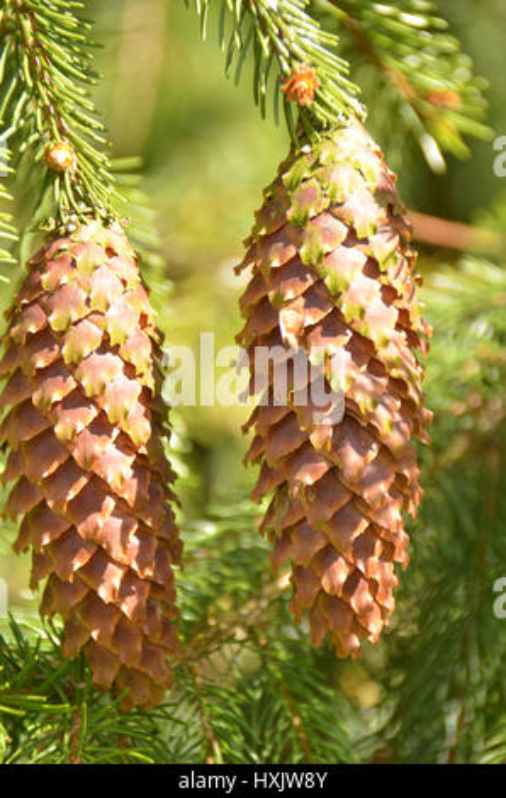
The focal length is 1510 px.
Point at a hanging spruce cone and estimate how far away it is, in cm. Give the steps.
Pixel: (360, 362)
Opposite edges: (330, 138), (345, 652)
Apparent span = √((345 − 330)² + (652 − 138)²) = 514 px
Actual span ≈ 11.5 cm
Distance from the camera = focal length × actual span ÷ apparent span = 1510 × 11.5 ÷ 514 = 33.8 cm
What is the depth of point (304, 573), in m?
0.343
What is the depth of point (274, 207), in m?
0.339
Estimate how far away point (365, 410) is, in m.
0.332
